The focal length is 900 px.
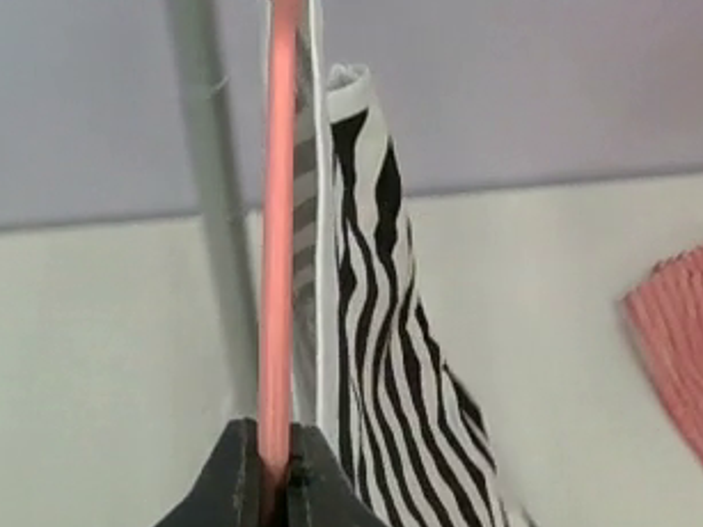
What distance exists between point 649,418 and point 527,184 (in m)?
0.231

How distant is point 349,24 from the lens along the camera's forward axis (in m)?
0.624

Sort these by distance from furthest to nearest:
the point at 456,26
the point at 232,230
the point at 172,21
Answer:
the point at 456,26, the point at 232,230, the point at 172,21

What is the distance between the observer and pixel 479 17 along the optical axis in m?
0.633

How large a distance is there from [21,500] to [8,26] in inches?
12.97

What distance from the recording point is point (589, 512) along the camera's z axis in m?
0.611

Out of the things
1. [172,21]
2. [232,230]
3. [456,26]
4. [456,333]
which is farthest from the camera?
[456,333]

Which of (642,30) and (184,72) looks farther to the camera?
(642,30)

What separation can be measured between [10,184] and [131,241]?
0.109 m

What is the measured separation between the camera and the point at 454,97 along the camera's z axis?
0.691 metres

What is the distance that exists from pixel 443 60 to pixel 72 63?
0.263 m

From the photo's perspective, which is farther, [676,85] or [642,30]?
[676,85]

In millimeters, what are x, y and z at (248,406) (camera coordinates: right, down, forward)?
(-71, 99, 607)

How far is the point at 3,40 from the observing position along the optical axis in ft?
1.972

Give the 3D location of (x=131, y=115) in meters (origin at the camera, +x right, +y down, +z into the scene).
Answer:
(-0.166, -0.110, 0.671)

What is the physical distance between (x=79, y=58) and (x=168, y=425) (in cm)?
27.0

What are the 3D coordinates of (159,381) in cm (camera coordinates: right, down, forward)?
(-14.8, 9.1, 67.4)

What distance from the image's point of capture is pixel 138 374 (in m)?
0.678

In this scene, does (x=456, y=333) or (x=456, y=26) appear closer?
(x=456, y=26)

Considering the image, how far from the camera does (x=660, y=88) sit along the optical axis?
70.5 cm

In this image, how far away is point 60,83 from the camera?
0.638 meters

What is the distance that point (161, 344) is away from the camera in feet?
2.276

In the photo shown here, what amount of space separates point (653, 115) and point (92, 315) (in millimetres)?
475
